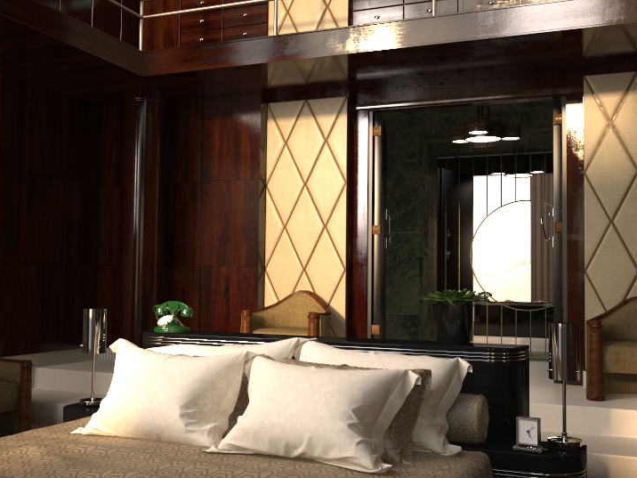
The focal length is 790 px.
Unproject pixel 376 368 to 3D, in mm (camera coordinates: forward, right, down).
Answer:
(2578, 189, 420)

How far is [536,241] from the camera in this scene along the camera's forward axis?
22.1 feet

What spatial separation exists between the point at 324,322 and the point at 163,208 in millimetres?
1470

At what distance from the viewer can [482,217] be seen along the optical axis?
6.90m

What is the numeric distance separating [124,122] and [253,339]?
9.57 ft

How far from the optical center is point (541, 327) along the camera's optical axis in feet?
21.9

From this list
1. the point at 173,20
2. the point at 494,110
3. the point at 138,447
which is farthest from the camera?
the point at 494,110

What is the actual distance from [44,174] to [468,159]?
3589mm

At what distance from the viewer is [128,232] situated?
17.6 feet

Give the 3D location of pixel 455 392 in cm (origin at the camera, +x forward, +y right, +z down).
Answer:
(256, 44, 49)

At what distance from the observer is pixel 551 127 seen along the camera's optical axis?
6434 millimetres

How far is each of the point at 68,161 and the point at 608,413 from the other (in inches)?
153

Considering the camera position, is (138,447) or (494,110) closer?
(138,447)

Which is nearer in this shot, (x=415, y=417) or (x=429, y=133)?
(x=415, y=417)

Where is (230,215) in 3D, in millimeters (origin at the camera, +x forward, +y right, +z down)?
(5525, -617, -163)

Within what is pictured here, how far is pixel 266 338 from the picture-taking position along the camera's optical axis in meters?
3.04

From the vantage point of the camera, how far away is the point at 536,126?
6.47 meters

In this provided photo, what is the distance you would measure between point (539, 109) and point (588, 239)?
199 centimetres

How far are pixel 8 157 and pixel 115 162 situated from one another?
989 millimetres

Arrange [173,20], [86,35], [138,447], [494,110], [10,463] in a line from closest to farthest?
[10,463] < [138,447] < [86,35] < [173,20] < [494,110]

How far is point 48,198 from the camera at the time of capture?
17.7 ft

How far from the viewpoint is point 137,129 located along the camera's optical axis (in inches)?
213
